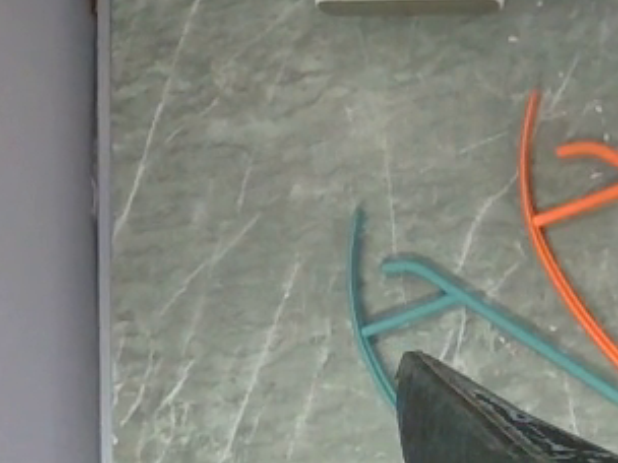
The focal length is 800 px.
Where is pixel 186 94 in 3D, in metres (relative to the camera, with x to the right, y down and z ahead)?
(-0.082, -0.090, 0.524)

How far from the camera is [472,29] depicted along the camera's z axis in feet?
1.551

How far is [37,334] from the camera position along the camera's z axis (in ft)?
1.630

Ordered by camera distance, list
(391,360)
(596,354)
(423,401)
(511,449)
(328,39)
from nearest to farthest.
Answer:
(511,449)
(423,401)
(596,354)
(391,360)
(328,39)

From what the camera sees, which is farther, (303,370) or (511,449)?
(303,370)

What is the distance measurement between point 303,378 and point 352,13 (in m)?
0.222

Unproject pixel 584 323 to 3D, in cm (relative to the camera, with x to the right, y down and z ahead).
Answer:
(14.1, 4.8, 42.8)

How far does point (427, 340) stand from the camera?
1.519 ft

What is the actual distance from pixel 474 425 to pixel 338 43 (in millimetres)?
405

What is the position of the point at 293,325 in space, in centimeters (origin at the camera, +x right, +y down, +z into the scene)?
(-1.0, 5.8, 48.8)

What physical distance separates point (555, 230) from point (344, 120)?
13.6cm

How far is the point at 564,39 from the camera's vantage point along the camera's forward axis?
0.457 m

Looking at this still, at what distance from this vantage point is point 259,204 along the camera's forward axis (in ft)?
1.646

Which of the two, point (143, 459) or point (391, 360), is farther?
point (143, 459)

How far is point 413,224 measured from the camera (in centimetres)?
47.2

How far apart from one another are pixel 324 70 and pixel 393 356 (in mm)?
178

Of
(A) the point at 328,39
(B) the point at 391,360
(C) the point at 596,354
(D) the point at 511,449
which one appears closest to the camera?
(D) the point at 511,449

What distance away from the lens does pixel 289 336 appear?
0.488m

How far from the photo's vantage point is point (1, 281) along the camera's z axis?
0.465 meters

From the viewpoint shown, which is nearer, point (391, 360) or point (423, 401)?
point (423, 401)

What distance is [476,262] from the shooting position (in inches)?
18.09

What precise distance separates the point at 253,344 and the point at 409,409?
1.149ft

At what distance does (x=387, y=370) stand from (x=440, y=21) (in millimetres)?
205
